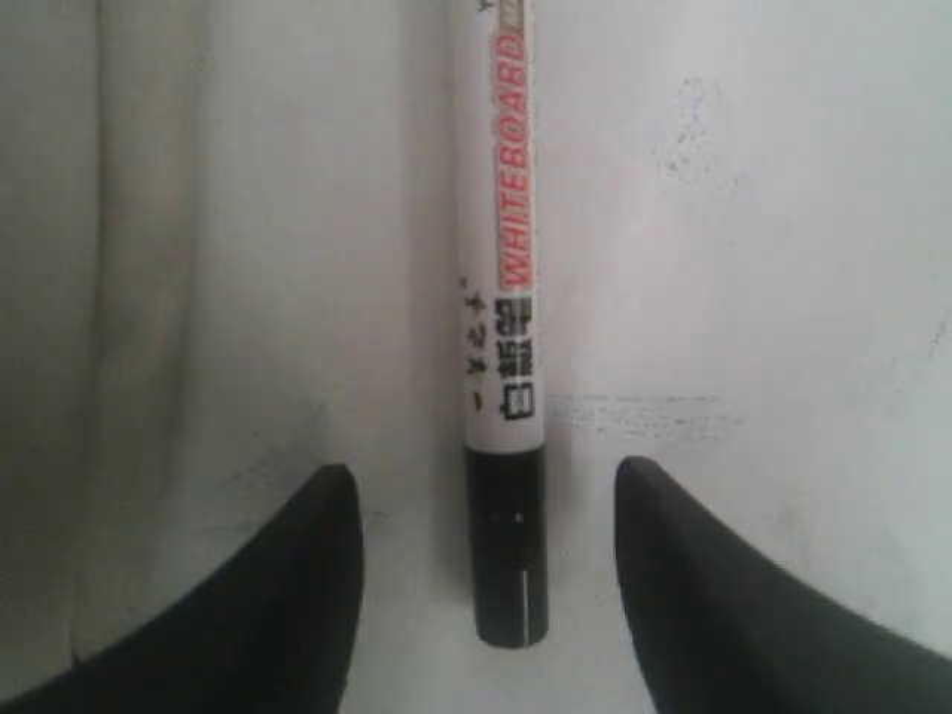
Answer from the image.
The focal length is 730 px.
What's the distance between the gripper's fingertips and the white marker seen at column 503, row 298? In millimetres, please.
Roughly 39 mm
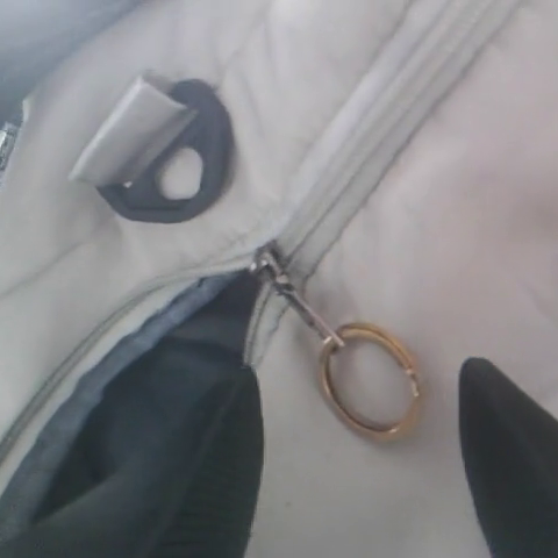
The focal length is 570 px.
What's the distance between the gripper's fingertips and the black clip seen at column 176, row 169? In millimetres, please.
Roughly 87 mm
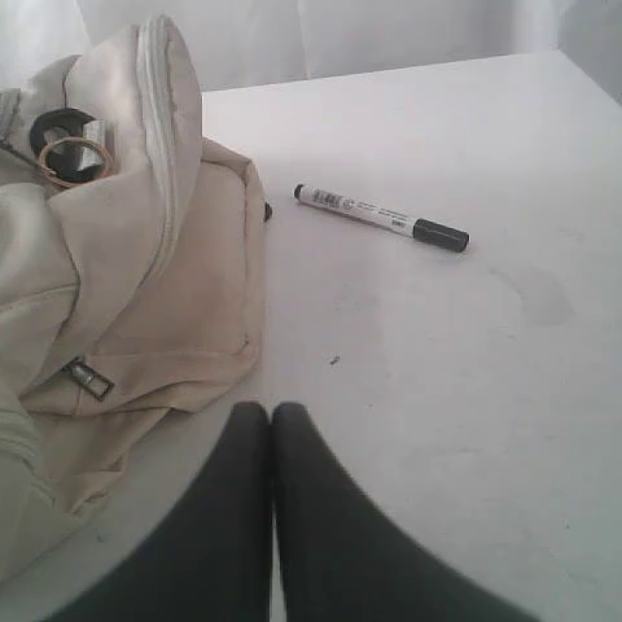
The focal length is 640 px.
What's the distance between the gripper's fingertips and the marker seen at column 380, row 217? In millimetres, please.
Roughly 345 mm
